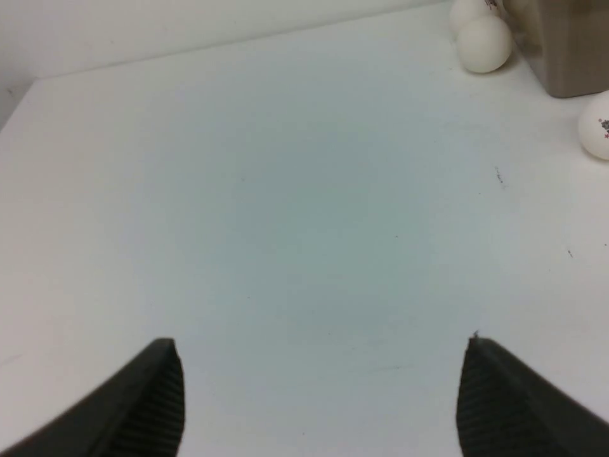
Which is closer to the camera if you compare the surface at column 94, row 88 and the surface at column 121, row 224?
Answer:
The surface at column 121, row 224
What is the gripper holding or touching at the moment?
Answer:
Nothing.
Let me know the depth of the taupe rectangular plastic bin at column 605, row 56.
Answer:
36.1 centimetres
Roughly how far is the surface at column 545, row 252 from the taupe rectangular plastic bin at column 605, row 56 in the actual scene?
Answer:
15.4 centimetres
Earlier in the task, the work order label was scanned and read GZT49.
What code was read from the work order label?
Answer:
The work order label read GZT49.
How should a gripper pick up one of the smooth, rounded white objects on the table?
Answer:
Close the jaws gently and evenly around its middle so it doesn't roll or slip away.
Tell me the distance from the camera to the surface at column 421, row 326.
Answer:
27.3 centimetres
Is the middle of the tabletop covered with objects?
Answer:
No, it's empty.
